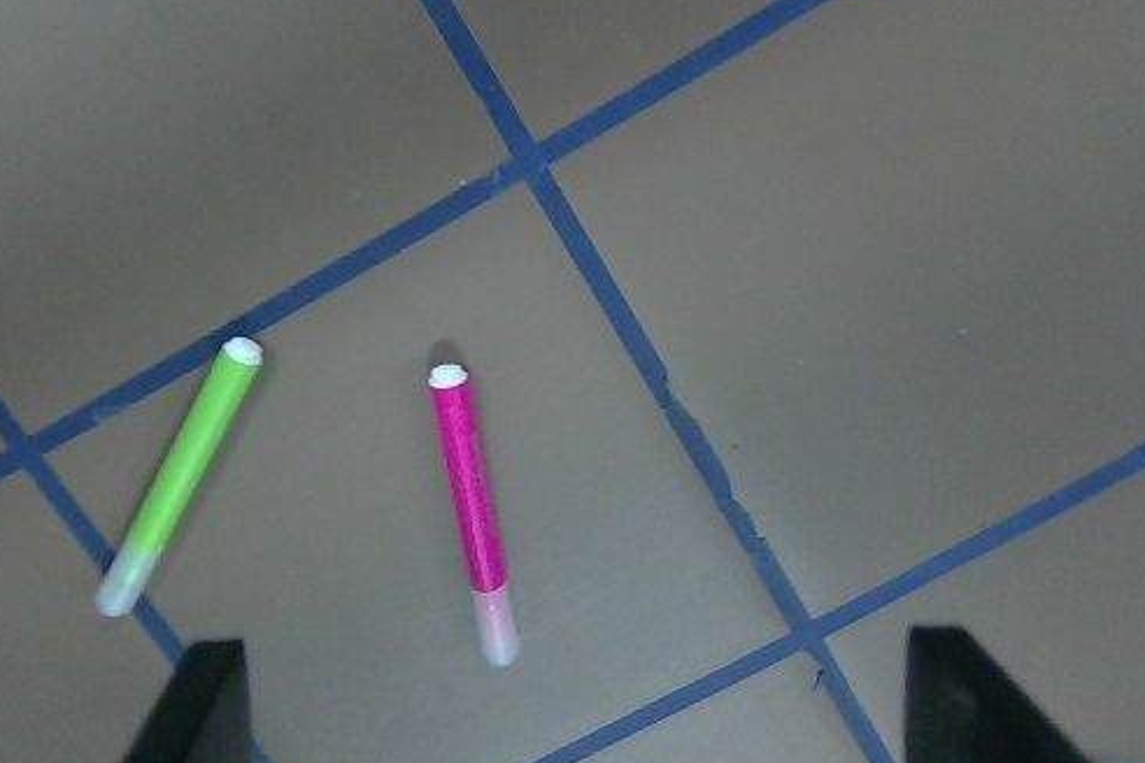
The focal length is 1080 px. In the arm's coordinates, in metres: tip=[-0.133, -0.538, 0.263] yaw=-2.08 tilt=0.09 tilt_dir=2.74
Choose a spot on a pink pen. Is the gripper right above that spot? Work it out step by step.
Pink pen: pixel (447, 378)
Spot straight below the gripper: (516, 281)
Gap right in the image: about -0.027 m
Gap up in the image: about -0.037 m
Image right, in the arm's axes = (cos(yaw), sin(yaw)) = (cos(-2.08), sin(-2.08)) = (-0.487, -0.873)
Image up, in the arm's axes = (-sin(yaw), cos(yaw)) = (0.873, -0.487)
Move = gap right * image right + gap up * image up = -0.027 * (-0.487, -0.873) + (-0.037) * (0.873, -0.487) = (-0.019, 0.042) m
Goal = tip + move = (-0.133, -0.538) + (-0.019, 0.042) = (-0.152, -0.496) m
Length of the move = sqrt((-0.019)^2 + 0.042^2) = 0.046 m
Lined up (within 0.02 m)? 0.046 >= 0.02, so no
